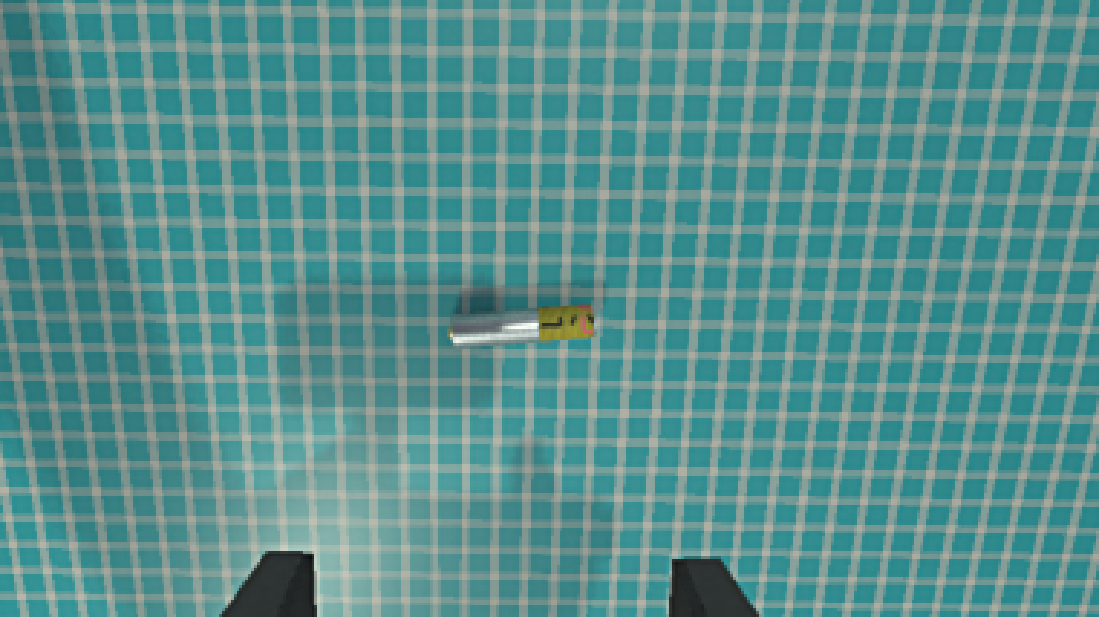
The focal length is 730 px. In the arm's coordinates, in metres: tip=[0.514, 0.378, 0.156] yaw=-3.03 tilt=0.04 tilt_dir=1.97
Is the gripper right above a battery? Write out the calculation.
Battery: at (520, 327)
Going straight down, the gripper lands at: (491, 321)
Gap right in the image ~ 0.009 m
Gap up in the image ~ -0.001 m
Image right, in the arm's axes = (cos(yaw), sin(yaw)) = (cos(-3.03), sin(-3.03)) = (-0.994, -0.111)
Image up, in the arm's axes = (-sin(yaw), cos(yaw)) = (0.111, -0.994)
Move = gap right * image right + gap up * image up = 0.009 * (-0.994, -0.111) + (-0.001) * (0.111, -0.994) = (-0.009, 0.000) m
Goal = tip + move = (0.514, 0.378) + (-0.009, 0.000) = (0.505, 0.378) m
Length of the move = sqrt((-0.009)**2 + 0.000**2) = 0.009 m
Lined up (within 0.02 m)? 0.009 < 0.02, so yes
